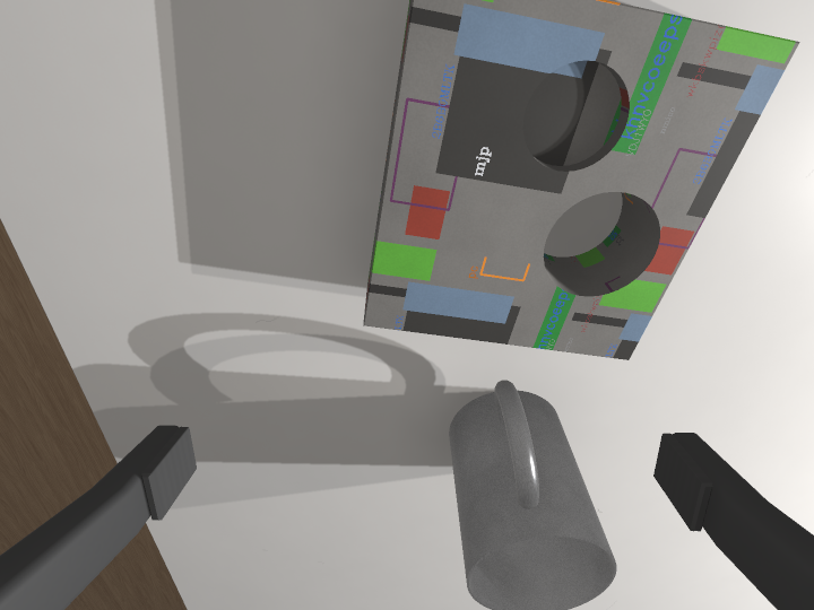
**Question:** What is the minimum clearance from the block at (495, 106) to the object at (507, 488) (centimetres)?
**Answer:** 2.3

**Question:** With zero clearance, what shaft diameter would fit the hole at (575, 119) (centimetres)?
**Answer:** 3.7

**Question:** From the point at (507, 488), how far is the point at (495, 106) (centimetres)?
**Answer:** 17.1

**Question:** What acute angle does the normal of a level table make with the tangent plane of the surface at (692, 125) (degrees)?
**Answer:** 90

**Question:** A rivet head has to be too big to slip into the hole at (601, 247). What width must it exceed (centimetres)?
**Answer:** 4.6

